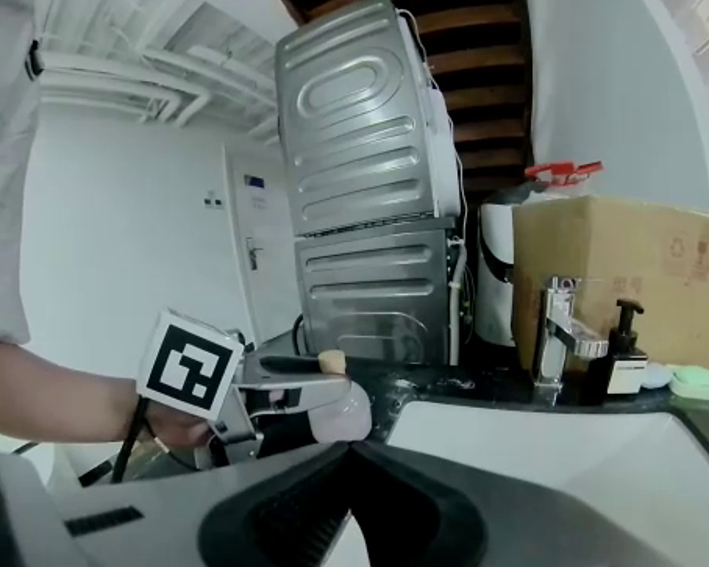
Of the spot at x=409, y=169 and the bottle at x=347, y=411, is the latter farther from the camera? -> no
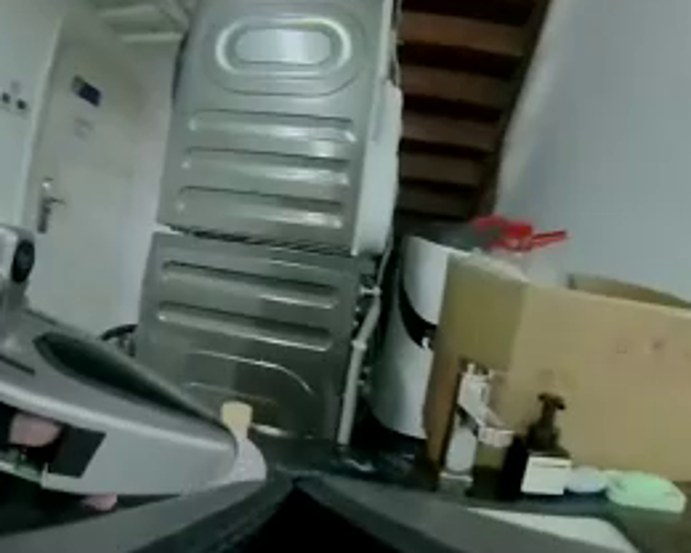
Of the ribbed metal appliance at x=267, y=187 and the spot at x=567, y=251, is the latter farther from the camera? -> yes
